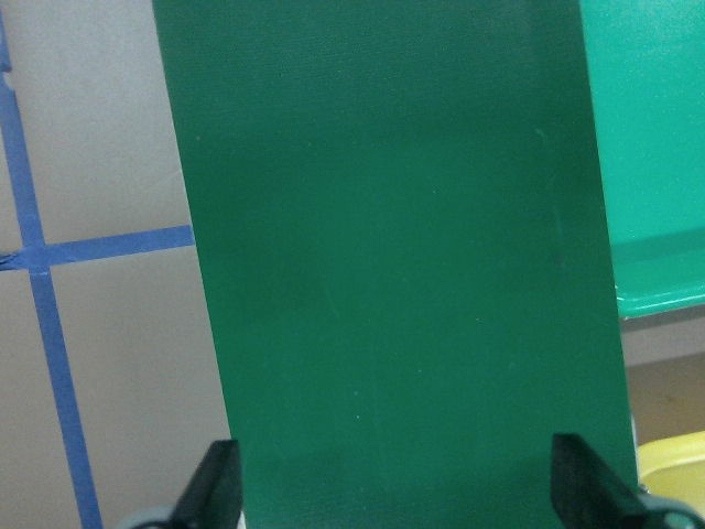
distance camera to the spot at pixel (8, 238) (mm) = 245
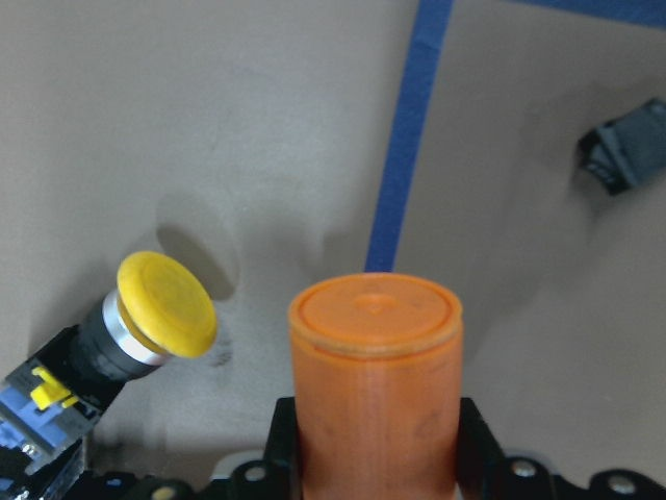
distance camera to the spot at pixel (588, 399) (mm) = 189
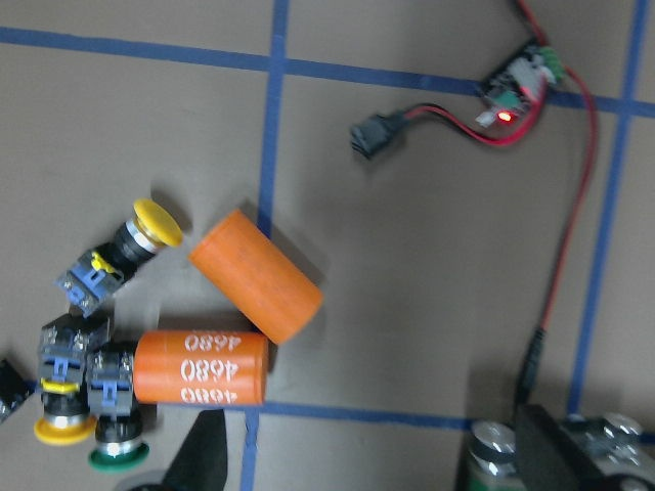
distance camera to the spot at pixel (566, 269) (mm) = 342
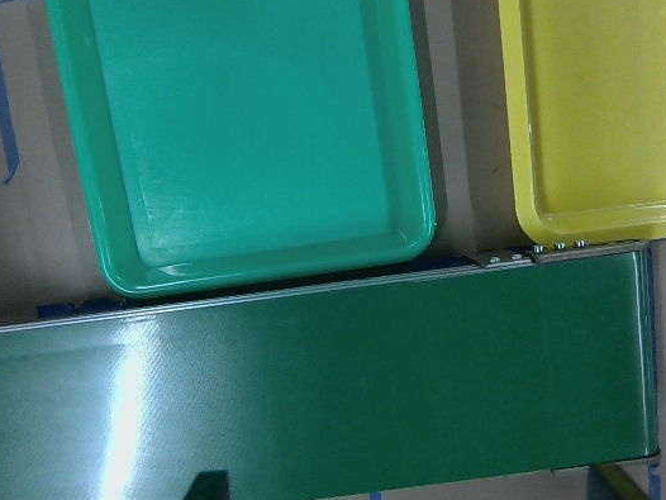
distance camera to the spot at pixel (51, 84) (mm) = 456
